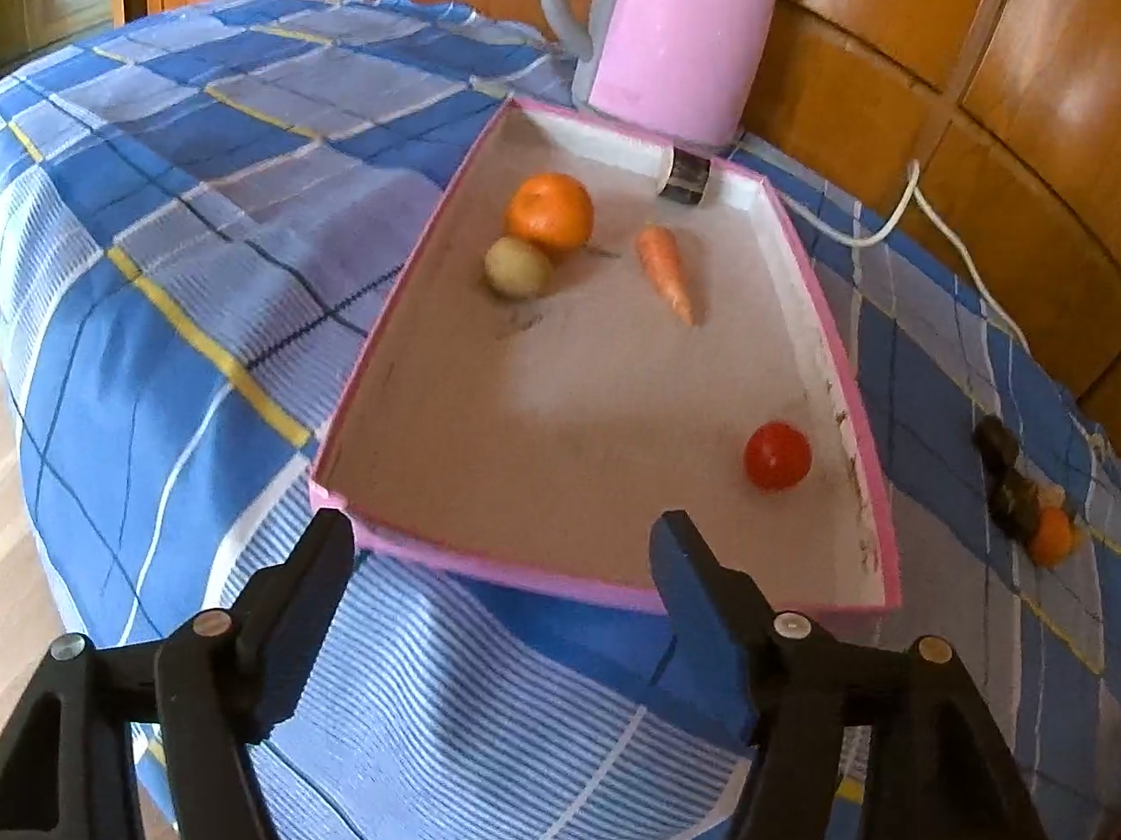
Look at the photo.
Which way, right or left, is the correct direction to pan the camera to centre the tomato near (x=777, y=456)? right
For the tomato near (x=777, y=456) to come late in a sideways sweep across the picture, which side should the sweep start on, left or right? left
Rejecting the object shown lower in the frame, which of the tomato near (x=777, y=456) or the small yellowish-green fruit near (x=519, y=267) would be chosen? the small yellowish-green fruit
